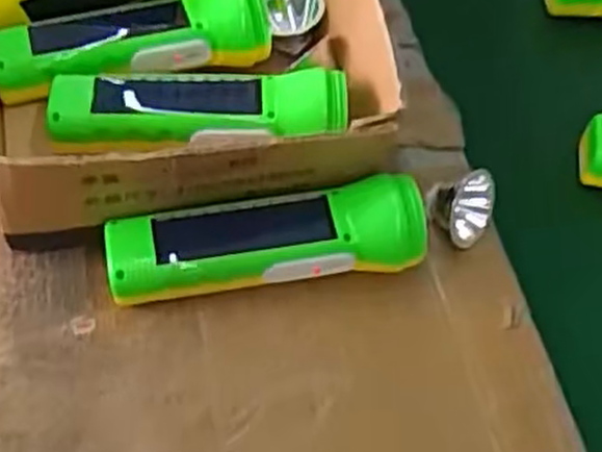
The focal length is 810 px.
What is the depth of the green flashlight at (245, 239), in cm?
42.6
